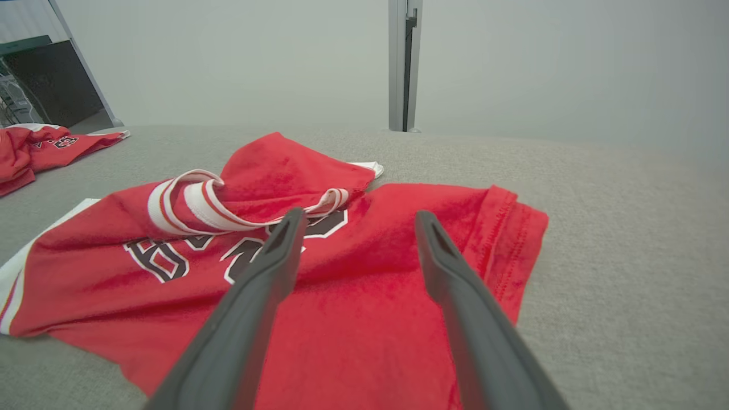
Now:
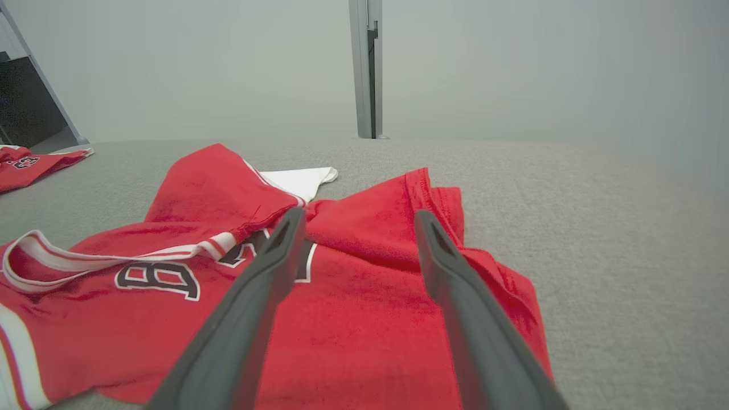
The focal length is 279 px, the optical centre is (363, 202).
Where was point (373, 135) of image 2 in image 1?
[405, 128]
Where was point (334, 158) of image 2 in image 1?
[371, 150]
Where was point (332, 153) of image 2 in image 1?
[369, 145]
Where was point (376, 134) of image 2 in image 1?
[407, 126]
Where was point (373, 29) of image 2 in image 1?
[412, 18]
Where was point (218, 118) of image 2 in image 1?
[249, 106]
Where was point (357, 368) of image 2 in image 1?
[409, 381]
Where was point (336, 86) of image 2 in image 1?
[370, 76]
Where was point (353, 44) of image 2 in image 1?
[390, 33]
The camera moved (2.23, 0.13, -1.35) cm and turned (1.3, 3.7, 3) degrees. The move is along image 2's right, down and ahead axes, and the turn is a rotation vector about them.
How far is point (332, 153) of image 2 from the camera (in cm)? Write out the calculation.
In image 1: (369, 145)
Lens distortion: small
Corrected for the turn = (369, 145) rotated by (-1.3, -3.7, -3) degrees = (348, 152)
Parallax in x = 348 − 332 = 16 px
Pixels from centre = 348 − 363 = -15 px
Depth = (focal length × move right − pixels from centre × move ahead) ÷ parallax = (279 × 2.23 − (-15) × (-1.35)) ÷ 16 = (622.17 − 20.25) ÷ 16 = 601.92 ÷ 16 = 37.6 cm
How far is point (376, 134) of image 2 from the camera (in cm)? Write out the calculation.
In image 1: (407, 126)
Lens distortion: small
Corrected for the turn = (407, 126) rotated by (-1.3, -3.7, -3) degrees = (385, 132)
Parallax in x = 385 − 376 = 9 px, too small to triangulate
Depth by eye ≈ 73.7 cm
